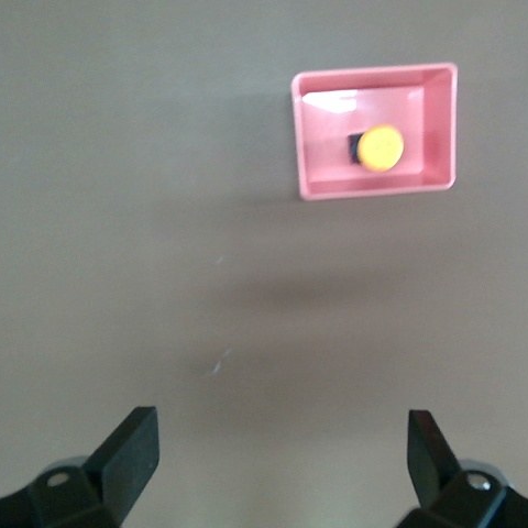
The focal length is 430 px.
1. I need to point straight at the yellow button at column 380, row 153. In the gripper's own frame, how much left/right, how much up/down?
You'd move 71 millimeters right and 134 millimeters up.
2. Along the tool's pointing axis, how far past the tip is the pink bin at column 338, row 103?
About 303 millimeters, forward only.
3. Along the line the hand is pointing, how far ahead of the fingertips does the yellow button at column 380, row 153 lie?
235 millimeters more.
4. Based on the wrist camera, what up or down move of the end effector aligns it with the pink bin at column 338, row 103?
Shift 195 millimeters up to line up.
